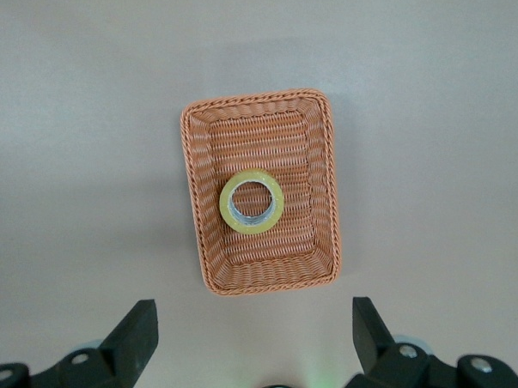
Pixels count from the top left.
Along the tool axis, the tape sits beyond the tool tip by 41.9cm.
To line the gripper up with the tape, it needs to move 3.3cm left.
